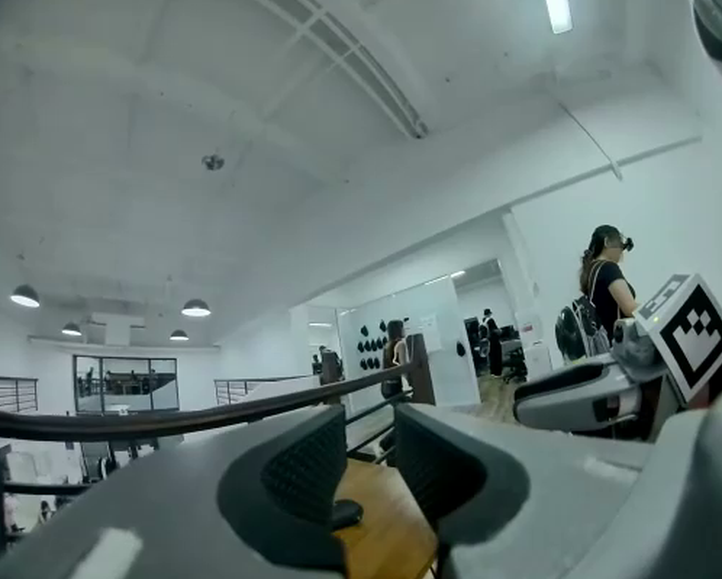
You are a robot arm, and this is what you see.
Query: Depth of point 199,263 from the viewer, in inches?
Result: 140.1
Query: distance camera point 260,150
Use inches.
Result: 87.2
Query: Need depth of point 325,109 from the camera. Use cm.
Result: 193.9
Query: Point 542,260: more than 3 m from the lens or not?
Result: no
